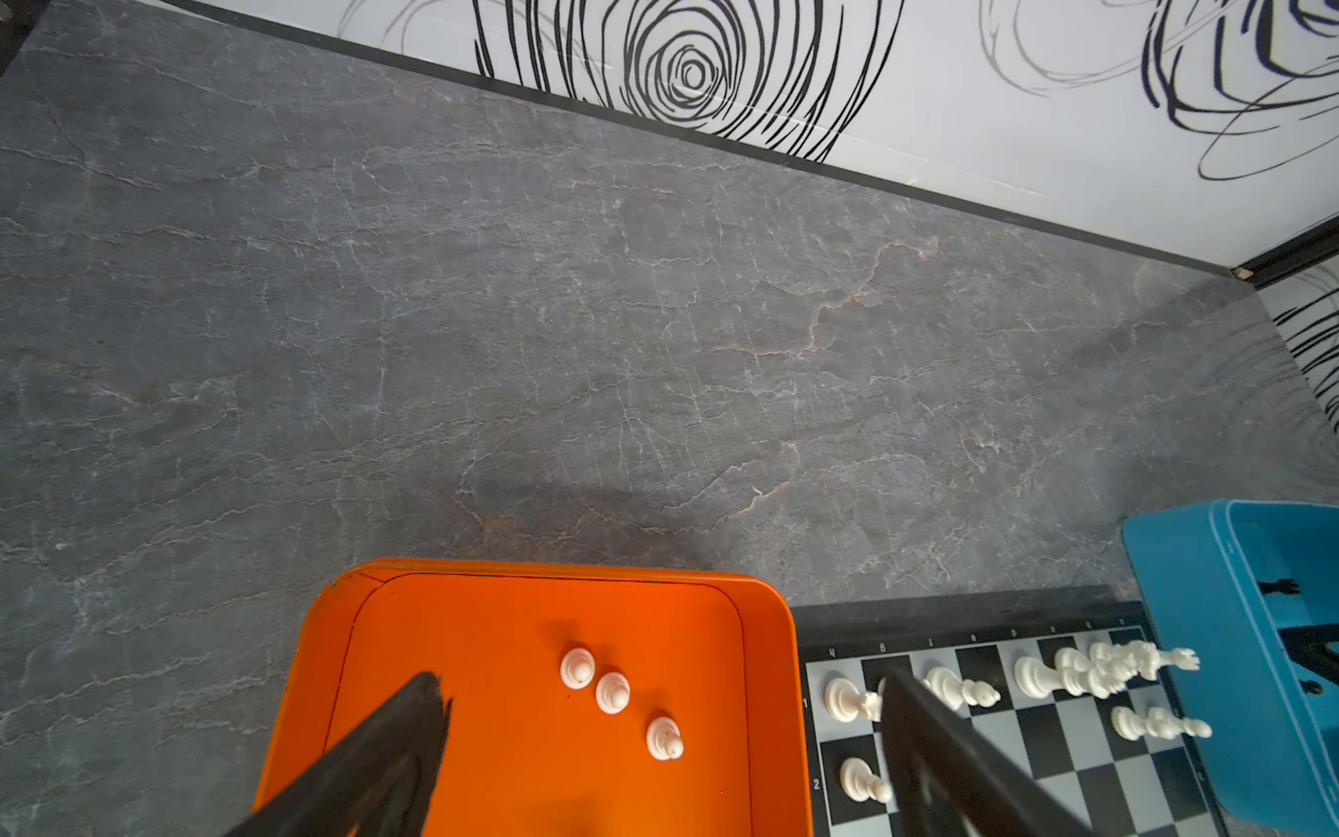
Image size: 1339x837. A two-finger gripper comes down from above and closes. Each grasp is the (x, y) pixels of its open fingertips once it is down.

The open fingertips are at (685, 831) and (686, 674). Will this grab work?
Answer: No

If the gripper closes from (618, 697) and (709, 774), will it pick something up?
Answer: No

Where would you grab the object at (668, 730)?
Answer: [[655, 699], [672, 779]]

